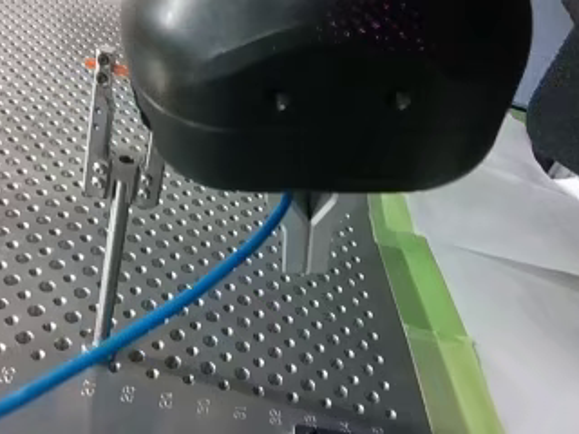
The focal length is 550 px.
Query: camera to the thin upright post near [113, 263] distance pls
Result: Approx. 26 cm
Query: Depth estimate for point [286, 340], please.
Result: Approx. 35 cm
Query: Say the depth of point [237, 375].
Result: Approx. 32 cm
